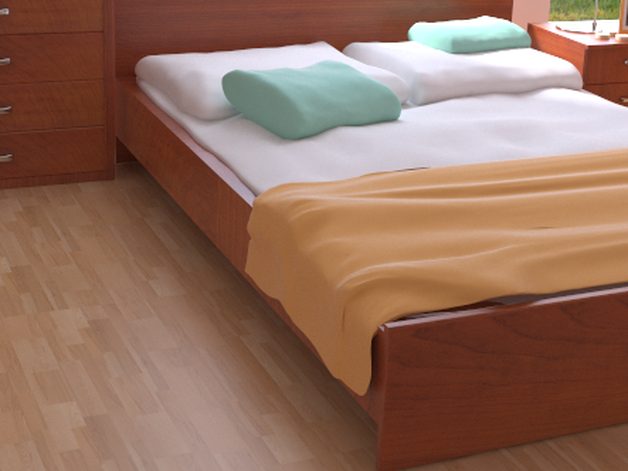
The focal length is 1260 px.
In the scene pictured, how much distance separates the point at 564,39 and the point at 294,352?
1.84m

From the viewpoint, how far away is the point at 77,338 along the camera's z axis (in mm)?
2856

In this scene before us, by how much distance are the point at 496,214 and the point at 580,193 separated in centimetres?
25

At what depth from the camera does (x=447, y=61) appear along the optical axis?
3.83 m

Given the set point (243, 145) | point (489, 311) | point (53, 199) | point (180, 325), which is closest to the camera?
point (489, 311)

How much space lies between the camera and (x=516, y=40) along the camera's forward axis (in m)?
4.04

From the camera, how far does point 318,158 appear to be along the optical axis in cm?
313

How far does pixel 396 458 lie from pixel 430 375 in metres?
0.17

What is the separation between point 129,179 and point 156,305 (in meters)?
0.96

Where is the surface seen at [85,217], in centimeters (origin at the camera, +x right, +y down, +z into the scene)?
(-63, -5, 358)

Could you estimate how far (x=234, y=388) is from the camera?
8.72 feet

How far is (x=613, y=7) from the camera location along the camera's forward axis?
22.6 ft

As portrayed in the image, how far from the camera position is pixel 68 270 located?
3218 mm

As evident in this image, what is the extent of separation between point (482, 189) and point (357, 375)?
0.70 m

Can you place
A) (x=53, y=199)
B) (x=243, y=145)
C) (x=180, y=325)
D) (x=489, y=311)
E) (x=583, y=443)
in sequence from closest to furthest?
(x=489, y=311)
(x=583, y=443)
(x=180, y=325)
(x=243, y=145)
(x=53, y=199)

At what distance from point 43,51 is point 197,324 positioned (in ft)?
3.81

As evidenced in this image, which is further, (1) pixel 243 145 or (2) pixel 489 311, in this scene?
(1) pixel 243 145

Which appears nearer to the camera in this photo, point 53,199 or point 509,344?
point 509,344

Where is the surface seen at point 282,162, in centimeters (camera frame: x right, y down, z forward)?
(-8, -18, 307)

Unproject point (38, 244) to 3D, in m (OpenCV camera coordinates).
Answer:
(-0.72, 0.02, 3.38)

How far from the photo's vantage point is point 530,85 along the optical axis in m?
3.85

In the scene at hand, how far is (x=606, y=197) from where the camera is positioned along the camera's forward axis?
2841 mm

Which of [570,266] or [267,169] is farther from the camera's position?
[267,169]
